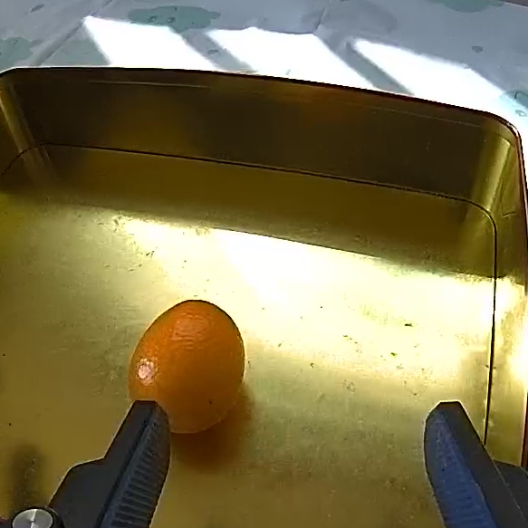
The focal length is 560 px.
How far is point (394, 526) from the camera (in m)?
0.152
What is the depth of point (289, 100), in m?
0.212
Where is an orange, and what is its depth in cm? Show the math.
Position in the image: (186, 364)
Edges: (147, 329), (236, 402)
Span in pixels = sqrt((236 - 147)**2 + (402 - 329)**2) = 115 px
Actual span ~ 3.4 cm
Distance from the camera = focal length * actual span / span in pixels = 560 * 3.4 / 115 = 16.6 cm
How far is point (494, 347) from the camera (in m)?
0.189
